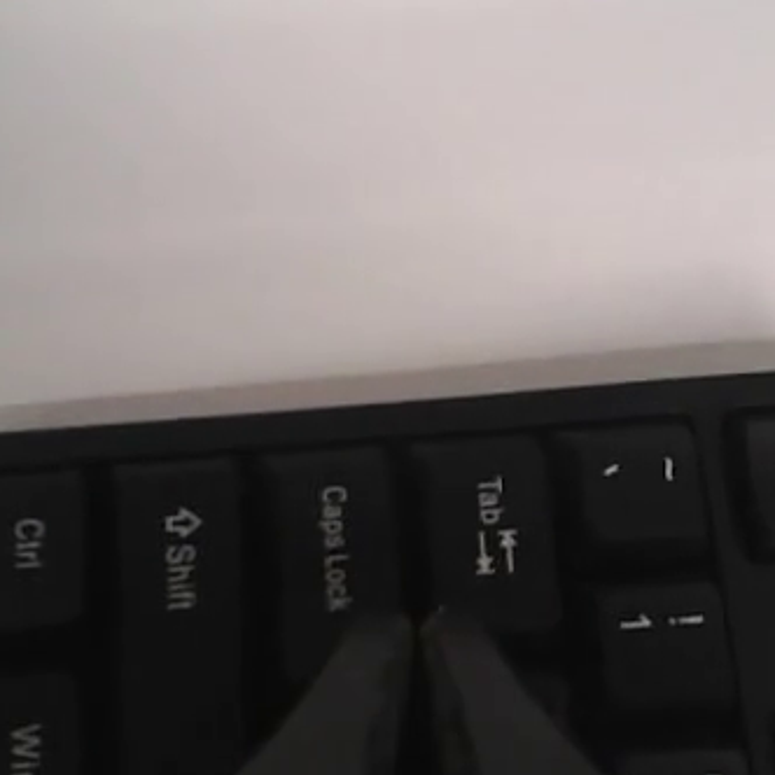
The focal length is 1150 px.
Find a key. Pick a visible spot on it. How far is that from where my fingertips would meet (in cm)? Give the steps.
Where the fingertips would meet: at (415, 754), depth: about 12.0 cm
Key: at (486, 507), depth: about 13.8 cm
Ahead = object depth - fingertip depth = 13.8 - 12.0 = 1.8 cm
Right of the fingertips: about 0.9 cm
Down from the fingertips: about -2.5 cm
Total distance = sqrt(ahead^2 + right^2 + down^2) = sqrt(1.8^2 + 0.9^2 + (-2.5)^2) = 3.2 cm
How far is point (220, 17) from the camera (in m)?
0.18
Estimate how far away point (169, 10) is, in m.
0.18
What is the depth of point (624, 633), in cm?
13.3
